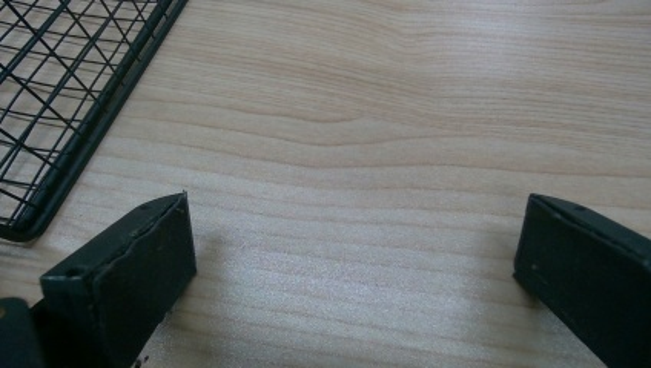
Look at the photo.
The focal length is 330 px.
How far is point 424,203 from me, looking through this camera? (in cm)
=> 10.4 centimetres
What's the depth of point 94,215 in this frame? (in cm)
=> 10.3 centimetres
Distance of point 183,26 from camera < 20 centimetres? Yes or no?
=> yes
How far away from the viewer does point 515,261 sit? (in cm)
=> 9.4 centimetres
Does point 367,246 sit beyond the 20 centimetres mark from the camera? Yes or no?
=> no
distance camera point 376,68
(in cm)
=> 13.0 centimetres
